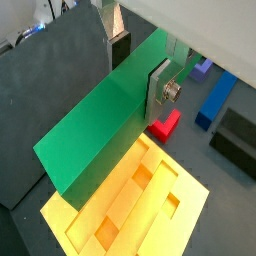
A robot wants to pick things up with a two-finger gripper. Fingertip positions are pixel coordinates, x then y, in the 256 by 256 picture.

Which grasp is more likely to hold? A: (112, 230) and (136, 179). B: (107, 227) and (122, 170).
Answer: A

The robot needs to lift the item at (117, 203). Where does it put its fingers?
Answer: [[114, 191], [136, 216]]

